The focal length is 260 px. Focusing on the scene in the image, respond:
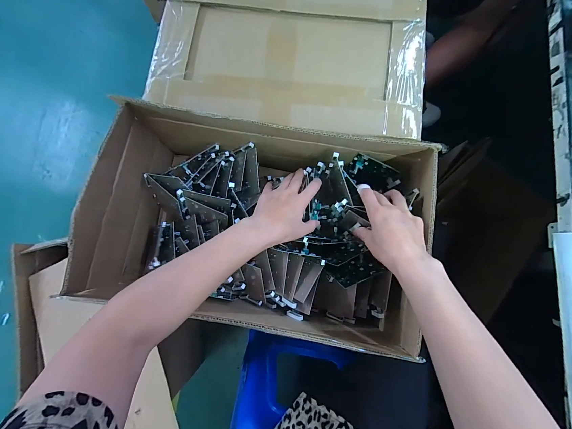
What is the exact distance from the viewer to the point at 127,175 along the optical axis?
45.7 centimetres

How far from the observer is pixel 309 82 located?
18.66 inches

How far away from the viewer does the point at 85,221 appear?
1.241 feet

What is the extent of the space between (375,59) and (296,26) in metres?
0.164

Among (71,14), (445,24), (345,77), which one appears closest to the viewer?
(345,77)

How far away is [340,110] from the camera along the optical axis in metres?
0.464

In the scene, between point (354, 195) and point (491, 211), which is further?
point (491, 211)

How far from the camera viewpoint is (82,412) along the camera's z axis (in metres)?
0.180

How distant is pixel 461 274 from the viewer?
74.7 centimetres

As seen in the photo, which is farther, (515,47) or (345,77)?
(515,47)

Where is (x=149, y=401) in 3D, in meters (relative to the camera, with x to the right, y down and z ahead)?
(-0.312, 0.426, 0.583)

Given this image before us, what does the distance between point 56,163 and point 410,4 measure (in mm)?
1480

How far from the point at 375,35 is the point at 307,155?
260 mm

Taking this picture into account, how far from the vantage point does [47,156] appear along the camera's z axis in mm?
1152

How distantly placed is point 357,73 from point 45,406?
22.79 inches

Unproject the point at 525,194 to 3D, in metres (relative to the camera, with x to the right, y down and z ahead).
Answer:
(0.557, -0.046, 0.594)

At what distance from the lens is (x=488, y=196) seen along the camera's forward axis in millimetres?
683

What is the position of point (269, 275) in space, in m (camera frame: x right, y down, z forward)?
(-0.029, 0.109, 0.454)

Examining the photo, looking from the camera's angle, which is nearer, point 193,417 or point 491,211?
point 491,211

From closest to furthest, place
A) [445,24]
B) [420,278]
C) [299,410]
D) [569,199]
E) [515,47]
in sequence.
[420,278], [569,199], [299,410], [515,47], [445,24]

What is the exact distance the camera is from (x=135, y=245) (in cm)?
52.1

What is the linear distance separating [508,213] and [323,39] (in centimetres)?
60.0

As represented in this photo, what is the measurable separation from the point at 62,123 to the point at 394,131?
1.439 meters
